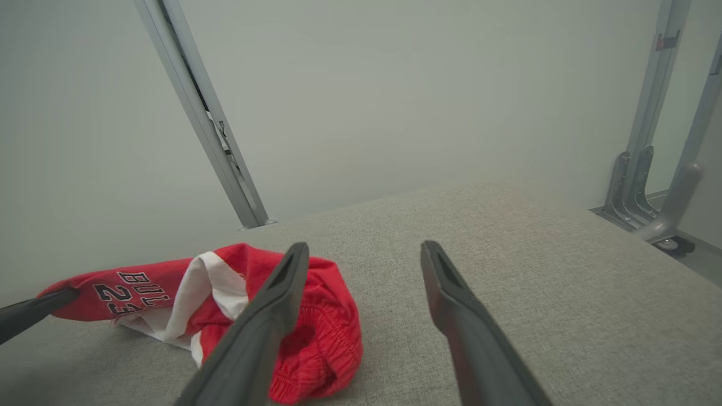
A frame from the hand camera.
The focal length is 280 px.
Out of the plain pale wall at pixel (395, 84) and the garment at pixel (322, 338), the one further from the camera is the plain pale wall.
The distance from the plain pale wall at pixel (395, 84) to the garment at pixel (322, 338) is 57.6 centimeters.
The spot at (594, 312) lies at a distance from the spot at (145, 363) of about 35.3 centimeters.
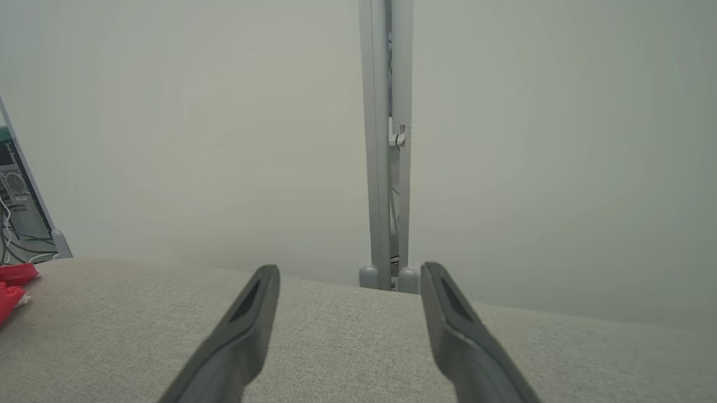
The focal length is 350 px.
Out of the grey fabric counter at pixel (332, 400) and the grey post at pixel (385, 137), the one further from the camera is the grey post.
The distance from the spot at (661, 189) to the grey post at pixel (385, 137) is 39.3 centimeters.
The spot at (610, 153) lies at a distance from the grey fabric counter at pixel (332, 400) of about 48.9 centimeters.
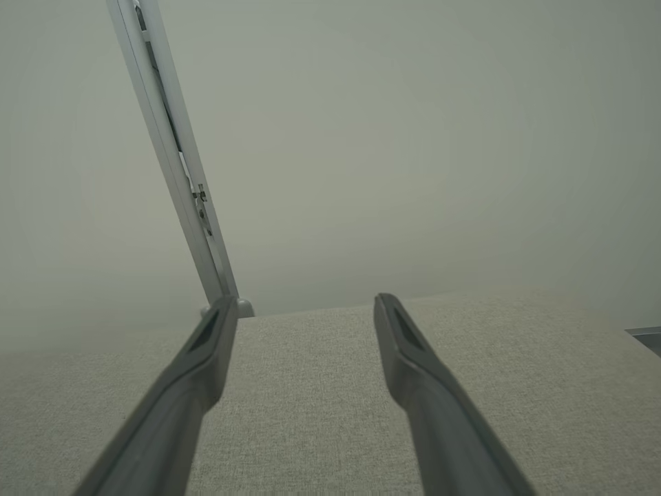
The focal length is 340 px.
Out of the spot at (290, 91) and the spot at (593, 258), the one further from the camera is the spot at (593, 258).
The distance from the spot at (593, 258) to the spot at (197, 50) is 81.7 centimeters.
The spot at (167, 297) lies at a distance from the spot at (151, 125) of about 35.0 centimeters.
